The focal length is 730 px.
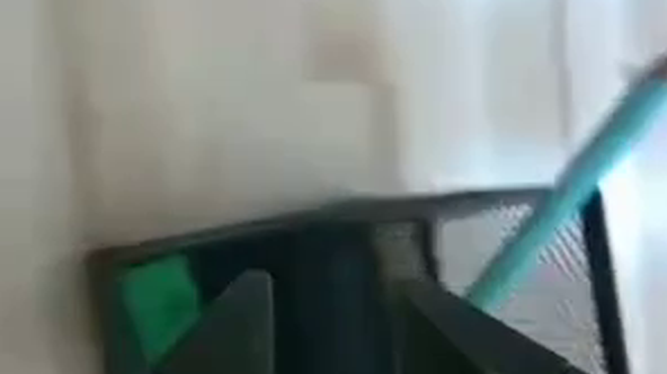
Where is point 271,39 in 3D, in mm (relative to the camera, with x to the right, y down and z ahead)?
(-21, -49, 240)

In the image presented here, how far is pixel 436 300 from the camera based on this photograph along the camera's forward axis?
0.095m

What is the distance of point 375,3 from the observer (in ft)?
0.861

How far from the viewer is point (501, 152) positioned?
0.292m

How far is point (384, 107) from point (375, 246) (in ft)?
0.244

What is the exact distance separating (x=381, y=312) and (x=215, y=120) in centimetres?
7.9

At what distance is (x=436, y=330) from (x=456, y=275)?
4.68 inches

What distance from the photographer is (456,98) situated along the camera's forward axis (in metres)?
0.281

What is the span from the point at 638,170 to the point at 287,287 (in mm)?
201

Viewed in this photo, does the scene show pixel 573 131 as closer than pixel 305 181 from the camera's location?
No

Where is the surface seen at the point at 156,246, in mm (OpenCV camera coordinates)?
(-52, 17, 210)

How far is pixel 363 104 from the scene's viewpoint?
0.259m

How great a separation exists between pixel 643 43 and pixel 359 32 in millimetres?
154

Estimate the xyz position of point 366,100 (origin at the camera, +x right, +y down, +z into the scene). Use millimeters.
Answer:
(11, -31, 259)

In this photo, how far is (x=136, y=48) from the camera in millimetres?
216

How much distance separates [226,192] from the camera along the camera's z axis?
0.755ft

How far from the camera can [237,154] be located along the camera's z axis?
0.764 ft

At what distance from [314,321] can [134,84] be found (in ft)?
0.287

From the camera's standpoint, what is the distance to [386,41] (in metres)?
0.265
